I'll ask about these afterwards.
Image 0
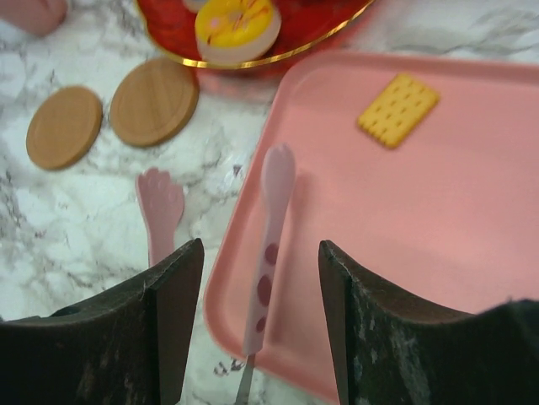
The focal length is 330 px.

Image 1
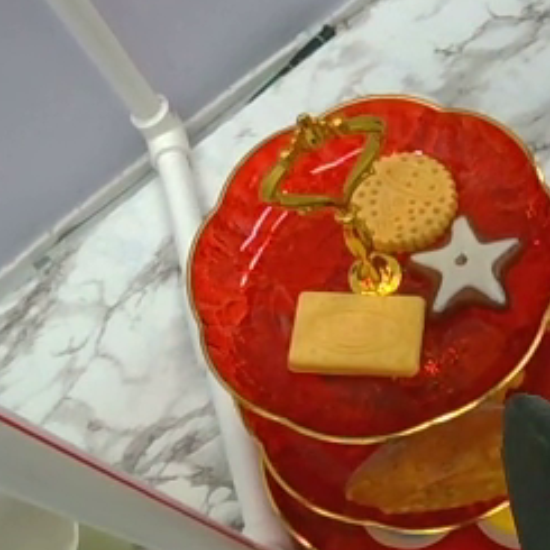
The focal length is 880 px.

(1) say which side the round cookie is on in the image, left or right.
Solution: right
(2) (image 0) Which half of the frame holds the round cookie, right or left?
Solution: left
